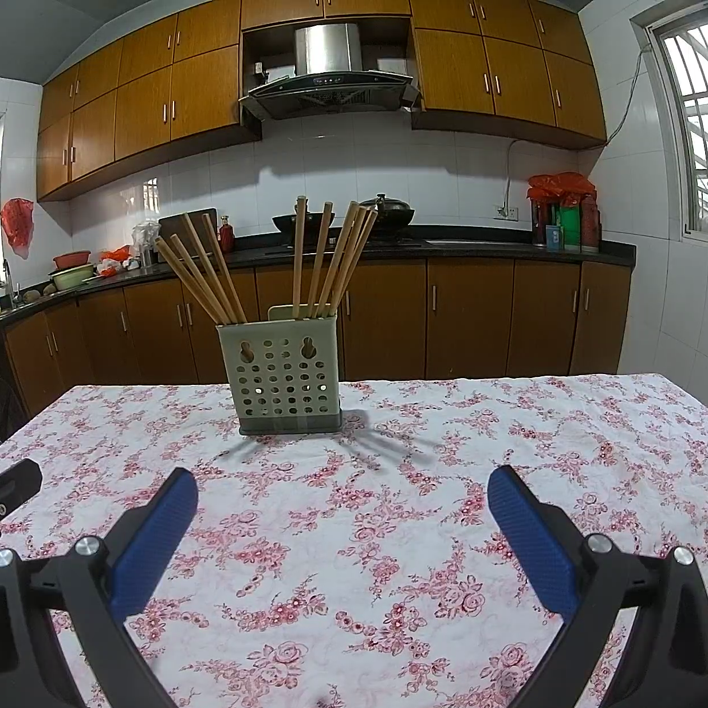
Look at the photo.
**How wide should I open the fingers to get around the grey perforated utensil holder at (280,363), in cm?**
About 13.0 cm across.

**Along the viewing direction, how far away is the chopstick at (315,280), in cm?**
Approximately 34.2 cm.

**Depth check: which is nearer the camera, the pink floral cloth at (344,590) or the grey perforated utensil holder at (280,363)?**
the pink floral cloth

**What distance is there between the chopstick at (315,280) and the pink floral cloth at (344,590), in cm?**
approx 28.0 cm

